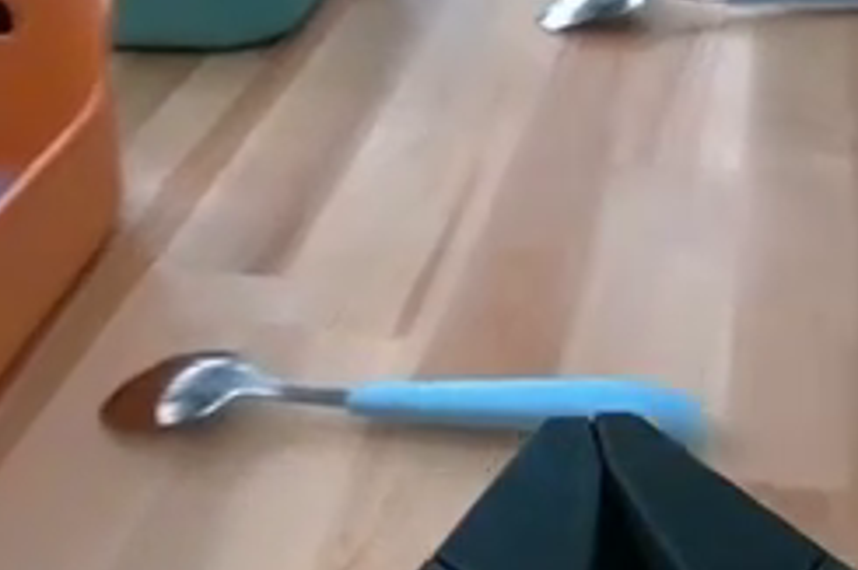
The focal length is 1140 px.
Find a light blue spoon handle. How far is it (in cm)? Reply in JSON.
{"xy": [478, 403], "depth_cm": 27.9}
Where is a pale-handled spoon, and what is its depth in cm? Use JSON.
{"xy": [183, 389], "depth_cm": 29.7}
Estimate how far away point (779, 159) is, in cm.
37.8
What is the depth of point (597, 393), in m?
0.276
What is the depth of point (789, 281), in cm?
32.5
